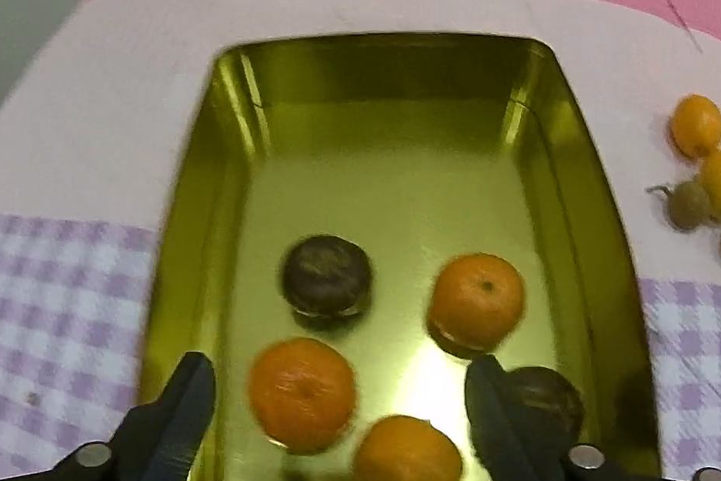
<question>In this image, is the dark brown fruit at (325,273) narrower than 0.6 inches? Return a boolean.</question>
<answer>False</answer>
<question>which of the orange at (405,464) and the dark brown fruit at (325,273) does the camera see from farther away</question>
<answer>dark brown fruit</answer>
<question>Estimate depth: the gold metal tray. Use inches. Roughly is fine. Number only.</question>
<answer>10</answer>
